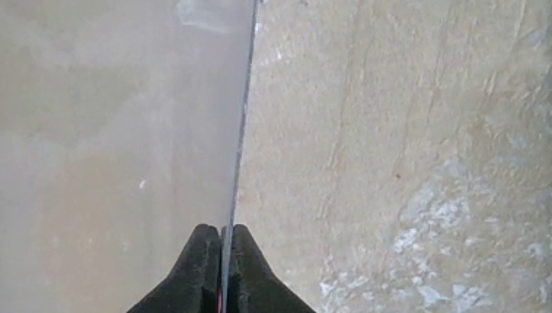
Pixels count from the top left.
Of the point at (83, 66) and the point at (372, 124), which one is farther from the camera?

The point at (83, 66), by depth.

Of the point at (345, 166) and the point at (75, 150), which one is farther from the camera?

The point at (75, 150), by depth.

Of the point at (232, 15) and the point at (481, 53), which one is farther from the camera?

The point at (232, 15), by depth.

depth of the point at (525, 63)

Approximately 0.189 m.

